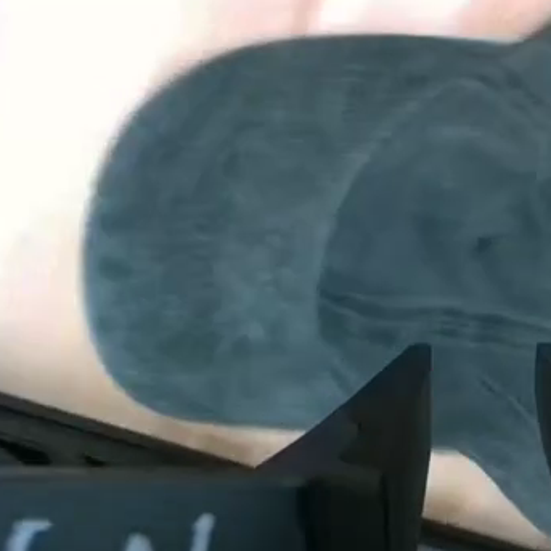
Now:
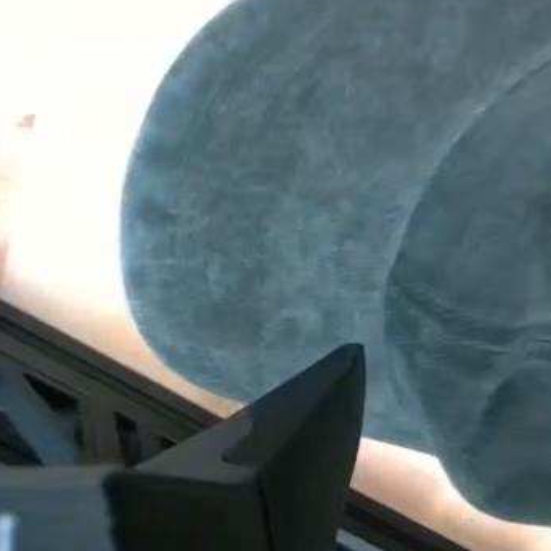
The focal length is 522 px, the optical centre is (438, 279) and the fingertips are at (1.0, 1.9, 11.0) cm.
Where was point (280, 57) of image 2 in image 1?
[203, 130]
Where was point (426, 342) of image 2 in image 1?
[354, 331]
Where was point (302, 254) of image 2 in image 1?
[244, 284]
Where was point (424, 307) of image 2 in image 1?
[348, 306]
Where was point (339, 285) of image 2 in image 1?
[280, 302]
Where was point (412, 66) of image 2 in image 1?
[309, 130]
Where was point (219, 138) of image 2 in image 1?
[161, 202]
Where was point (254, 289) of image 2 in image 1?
[208, 319]
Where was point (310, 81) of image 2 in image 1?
[231, 149]
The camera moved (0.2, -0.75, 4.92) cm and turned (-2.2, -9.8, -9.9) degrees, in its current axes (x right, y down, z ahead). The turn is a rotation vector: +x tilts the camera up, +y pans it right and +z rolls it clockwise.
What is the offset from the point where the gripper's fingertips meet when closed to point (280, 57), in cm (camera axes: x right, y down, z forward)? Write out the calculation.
Same point in image 1: (203, 130)
Lens distortion: small
Corrected for the turn = (203, 130) rotated by (2.2, 9.8, 9.9) degrees = (330, 88)
Shift in x = 330 - 280 = 50 px
Pixels from centre = 330 - 438 = -108 px
Depth = (focal length · move right - pixels from centre · move ahead) / shift = (522 · 0.2 - (-108) · 4.92) / 50 = (104.4 - (-531.36)) / 50 = 635.76 / 50 = 12.7 cm
Right of the camera = (x - centre x) · depth / focal length = (280 - 438) · 12.7 / 522 = -3.8 cm
Down from the camera = (y - centre y) · depth / focal length = (57 - 279) · 12.7 / 522 = -5.4 cm
From the fingertips = (right, down, depth) - fingertips = (-3.8, -5.4, 12.7) - (1.0, 1.9, 11.0) = (-4.8, -7.3, 1.7) cm
Between the fingers? no
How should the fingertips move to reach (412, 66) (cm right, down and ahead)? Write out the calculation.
Same point in image 1: (309, 130)
Lens distortion: small
Corrected for the turn = (309, 130) rotated by (2.2, 9.8, 9.9) degrees = (428, 100)
Shift in y = 100 - 66 = 34 px
Pixels from centre = 100 - 279 = -179 px
Depth = (focal length · move down - pixels from centre · move ahead) / shift = (522 · (-0.75) - (-179) · 4.92) / 34 = (-391.5 - (-880.68)) / 34 = 489.18 / 34 = 14.4 cm
Right of the camera = (x - centre x) · depth / focal length = (412 - 438) · 14.4 / 522 = -0.7 cm
Down from the camera = (y - centre y) · depth / focal length = (66 - 279) · 14.4 / 522 = -5.9 cm
From the fingertips = (right, down, depth) - fingertips = (-0.7, -5.9, 14.4) - (1.0, 1.9, 11.0) = (-1.7, -7.8, 3.4) cm
Between the fingers? no
